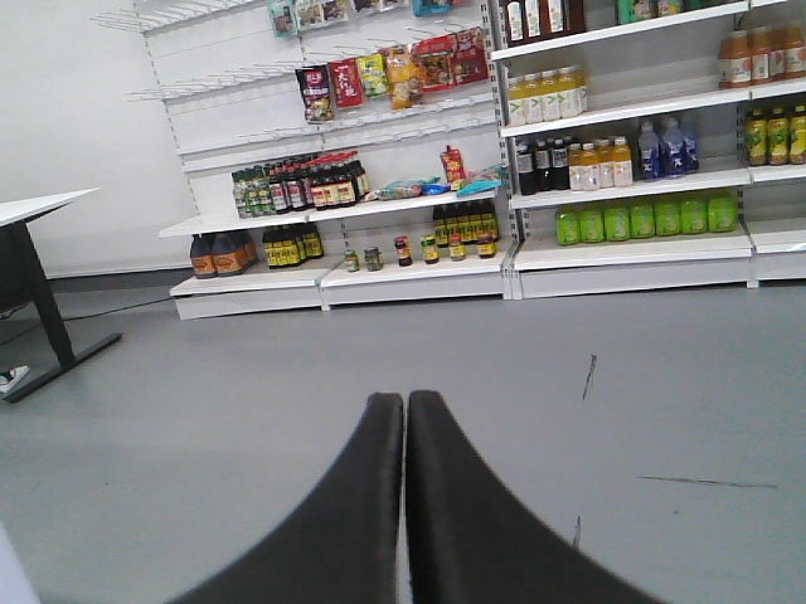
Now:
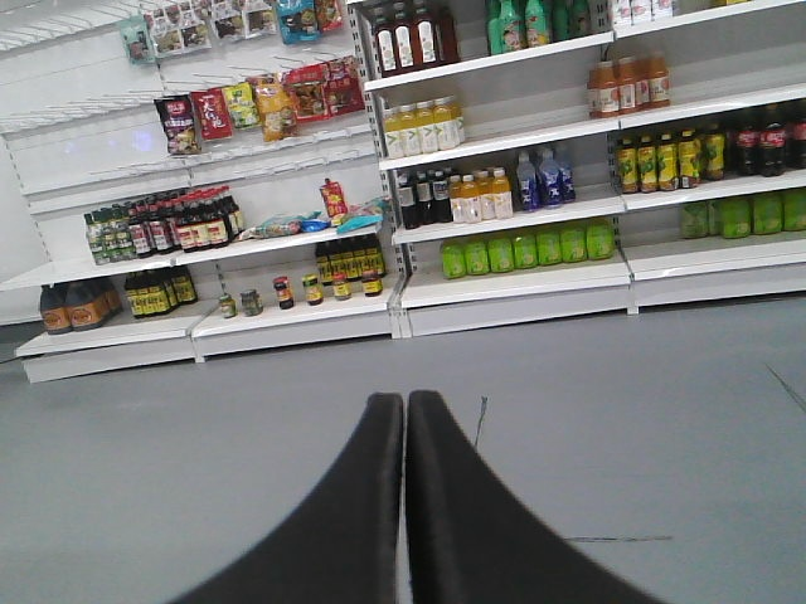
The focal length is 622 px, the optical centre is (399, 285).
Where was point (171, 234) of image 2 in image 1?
[306, 193]
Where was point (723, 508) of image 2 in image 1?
out of view
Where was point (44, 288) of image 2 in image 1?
[195, 237]
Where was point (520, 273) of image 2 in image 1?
[636, 242]
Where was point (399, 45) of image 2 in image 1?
[528, 16]
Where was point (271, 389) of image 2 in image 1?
[390, 337]
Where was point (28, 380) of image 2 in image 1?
[179, 317]
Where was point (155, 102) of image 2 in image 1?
[296, 72]
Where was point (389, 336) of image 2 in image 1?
[500, 297]
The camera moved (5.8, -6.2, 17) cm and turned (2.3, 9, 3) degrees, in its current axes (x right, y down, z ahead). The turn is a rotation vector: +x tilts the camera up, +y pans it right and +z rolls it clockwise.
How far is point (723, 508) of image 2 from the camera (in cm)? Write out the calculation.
Same point in image 1: out of view, so can't triangulate
Depth by eye ~ 133.7 cm
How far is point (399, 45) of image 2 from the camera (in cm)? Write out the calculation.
Same point in image 1: (528, 16)
Lens distortion: small
With the camera's turn undone = (528, 16) rotated by (-2.3, -9, -3) degrees = (414, 46)
Shift in x = 414 - 399 = 15 px
Pixels from centre = 414 - 399 = 15 px
Depth = (focal length * move right - pixels from centre * move ahead) / shift = (622 * 5.8 - 15 * 17) / 15 = (3607.6 - 255) / 15 = 3352.6 / 15 = 223.5 cm
